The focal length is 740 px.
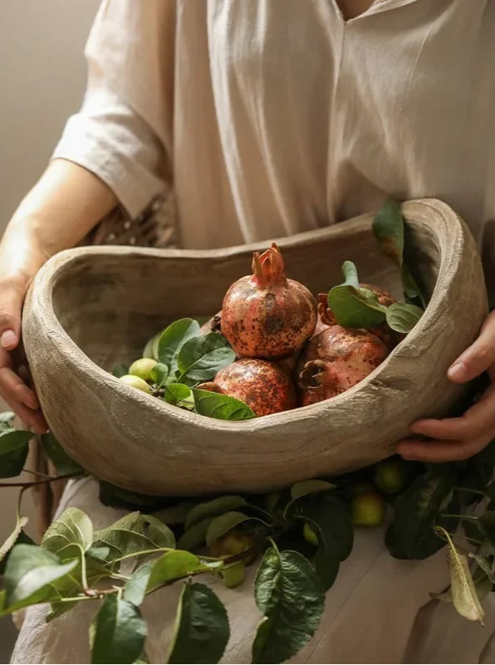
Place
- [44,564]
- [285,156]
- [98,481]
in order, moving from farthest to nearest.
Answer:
1. [285,156]
2. [98,481]
3. [44,564]

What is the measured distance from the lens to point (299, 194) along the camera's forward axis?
72 centimetres

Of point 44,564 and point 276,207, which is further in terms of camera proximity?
point 276,207

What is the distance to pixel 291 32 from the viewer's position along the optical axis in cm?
63

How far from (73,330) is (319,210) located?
0.27 meters

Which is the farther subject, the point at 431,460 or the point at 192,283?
the point at 192,283

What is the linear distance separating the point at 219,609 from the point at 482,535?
0.22m

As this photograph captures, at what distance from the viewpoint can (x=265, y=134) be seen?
687mm

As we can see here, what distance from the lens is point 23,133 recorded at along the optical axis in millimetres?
938

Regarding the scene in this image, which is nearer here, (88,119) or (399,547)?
(399,547)

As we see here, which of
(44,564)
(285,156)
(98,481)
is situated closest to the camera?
(44,564)

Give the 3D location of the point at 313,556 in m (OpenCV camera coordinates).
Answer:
(0.04, 0.15, 0.50)

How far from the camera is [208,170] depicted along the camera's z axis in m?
0.78

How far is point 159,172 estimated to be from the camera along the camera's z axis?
80cm

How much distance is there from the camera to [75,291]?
649 mm

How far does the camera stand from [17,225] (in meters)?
0.68

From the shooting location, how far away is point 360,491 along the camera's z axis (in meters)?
0.54

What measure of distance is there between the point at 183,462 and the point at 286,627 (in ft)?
0.39

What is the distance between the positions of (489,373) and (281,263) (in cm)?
18

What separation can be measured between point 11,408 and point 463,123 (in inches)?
17.6

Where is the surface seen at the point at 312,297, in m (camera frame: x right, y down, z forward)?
(0.05, -0.03, 0.60)

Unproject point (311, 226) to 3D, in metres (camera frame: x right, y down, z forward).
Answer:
(0.06, -0.11, 0.74)

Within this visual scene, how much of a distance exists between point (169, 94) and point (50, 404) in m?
0.40
